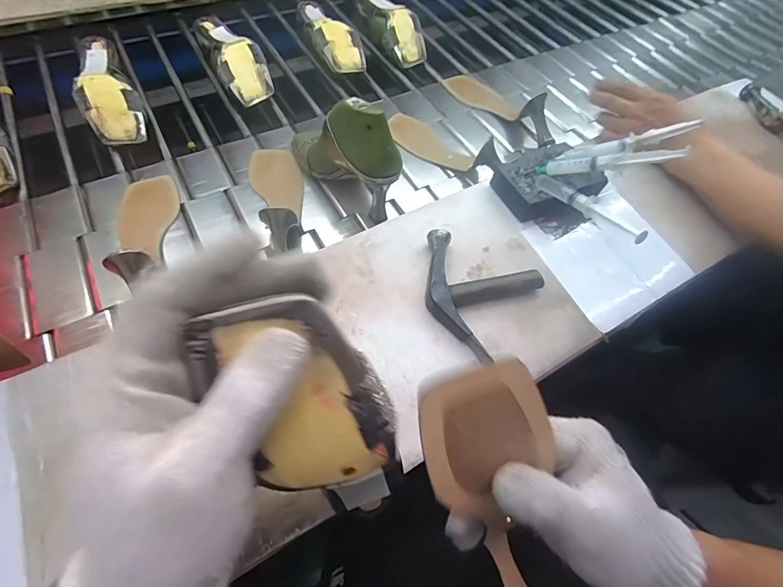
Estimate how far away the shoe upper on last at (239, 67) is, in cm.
68.4
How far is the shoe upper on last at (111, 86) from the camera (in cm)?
60.9
